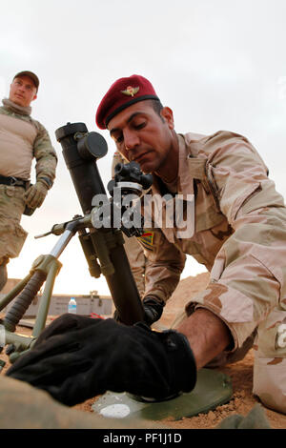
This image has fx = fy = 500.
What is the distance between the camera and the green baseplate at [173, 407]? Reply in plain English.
The green baseplate at [173, 407] has a depth from the camera of 103.1 cm.
